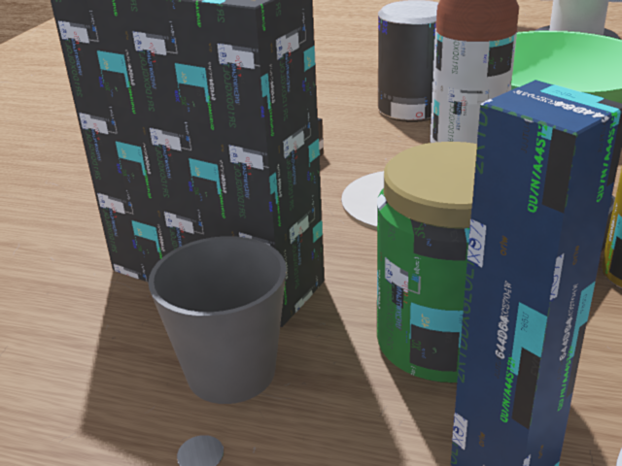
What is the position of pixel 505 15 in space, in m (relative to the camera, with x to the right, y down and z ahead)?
(0.160, -0.179, 0.599)

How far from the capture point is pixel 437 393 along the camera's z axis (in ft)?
1.418

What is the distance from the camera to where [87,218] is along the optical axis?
627mm

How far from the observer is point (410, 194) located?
0.384 meters

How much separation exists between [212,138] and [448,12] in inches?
10.84

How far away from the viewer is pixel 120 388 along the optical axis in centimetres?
44.8

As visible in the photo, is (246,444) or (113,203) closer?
(246,444)

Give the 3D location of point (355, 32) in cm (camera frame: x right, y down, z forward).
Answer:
(6.4, -29.0, 105.1)

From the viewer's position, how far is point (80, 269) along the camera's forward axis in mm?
562

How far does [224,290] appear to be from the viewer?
1.509 ft

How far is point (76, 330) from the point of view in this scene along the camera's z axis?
498 millimetres

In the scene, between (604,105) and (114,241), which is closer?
(604,105)

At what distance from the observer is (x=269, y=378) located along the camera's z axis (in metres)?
0.441

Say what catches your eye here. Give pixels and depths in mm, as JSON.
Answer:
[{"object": "can", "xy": [406, 60], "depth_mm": 733}]

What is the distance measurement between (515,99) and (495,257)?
66 mm

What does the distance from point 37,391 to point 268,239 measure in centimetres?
17.1

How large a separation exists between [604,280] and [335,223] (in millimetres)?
211

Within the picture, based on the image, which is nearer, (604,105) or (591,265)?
(604,105)
